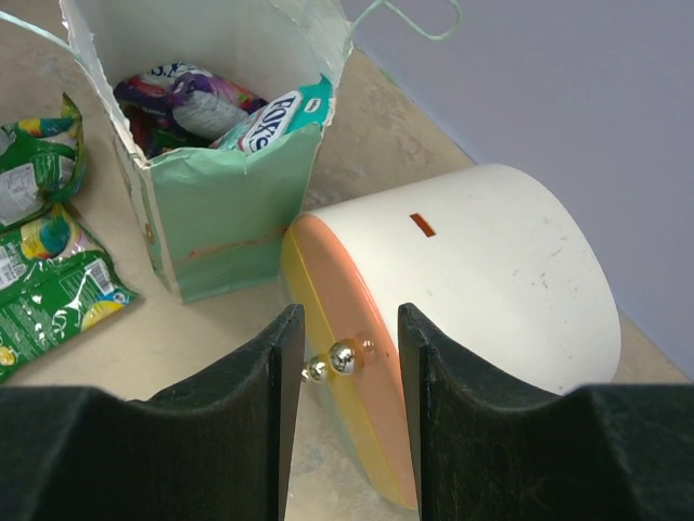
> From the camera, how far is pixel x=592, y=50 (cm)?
42.6 centimetres, roughly.
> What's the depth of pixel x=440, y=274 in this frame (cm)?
Around 25.7 centimetres.
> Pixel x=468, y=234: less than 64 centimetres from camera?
Yes.
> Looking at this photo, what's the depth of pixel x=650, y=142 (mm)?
Roughly 442 millimetres.
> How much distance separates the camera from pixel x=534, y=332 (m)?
The camera is 0.264 metres from pixel x=534, y=332.
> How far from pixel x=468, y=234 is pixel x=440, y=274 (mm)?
~38 millimetres
